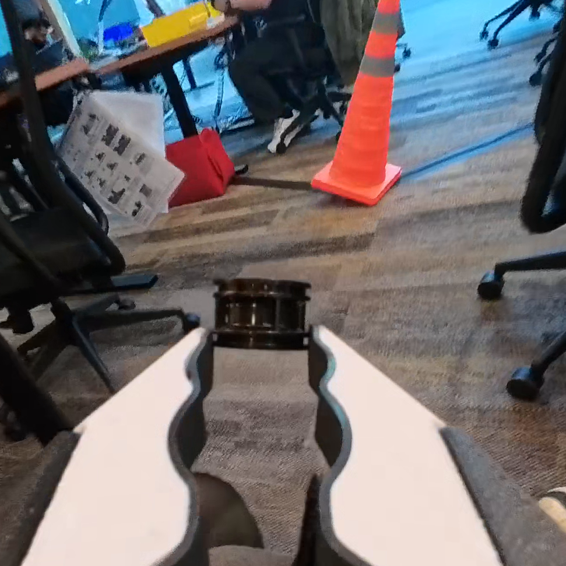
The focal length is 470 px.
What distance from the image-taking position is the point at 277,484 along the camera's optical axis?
3.113ft

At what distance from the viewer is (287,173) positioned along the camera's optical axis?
2768mm

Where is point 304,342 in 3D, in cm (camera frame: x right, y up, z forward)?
(0.6, -1.9, 13.6)

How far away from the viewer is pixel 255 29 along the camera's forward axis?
9.765 feet

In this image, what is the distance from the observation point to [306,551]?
14.5 centimetres

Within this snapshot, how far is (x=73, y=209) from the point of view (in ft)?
3.909

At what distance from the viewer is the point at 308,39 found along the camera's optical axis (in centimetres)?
283.1

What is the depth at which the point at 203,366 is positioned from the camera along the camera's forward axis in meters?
0.119

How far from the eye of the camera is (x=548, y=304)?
4.044 ft

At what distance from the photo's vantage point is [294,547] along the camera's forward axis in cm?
80.6
